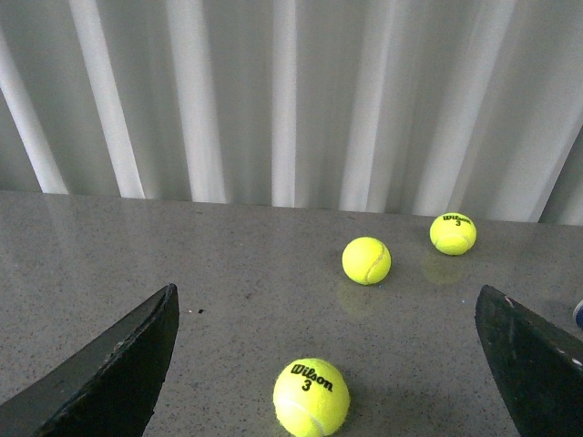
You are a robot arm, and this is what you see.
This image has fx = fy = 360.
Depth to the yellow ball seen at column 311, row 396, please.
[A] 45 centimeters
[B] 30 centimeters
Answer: [B] 30 centimeters
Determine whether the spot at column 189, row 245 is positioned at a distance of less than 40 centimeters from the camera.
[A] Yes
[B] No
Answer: [B] No
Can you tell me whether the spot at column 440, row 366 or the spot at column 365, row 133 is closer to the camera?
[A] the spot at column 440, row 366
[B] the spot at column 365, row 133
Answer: [A] the spot at column 440, row 366
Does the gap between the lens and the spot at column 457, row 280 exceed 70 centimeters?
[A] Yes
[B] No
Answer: [B] No
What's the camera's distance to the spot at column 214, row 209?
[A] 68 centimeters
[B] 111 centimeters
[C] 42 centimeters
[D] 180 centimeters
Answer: [A] 68 centimeters
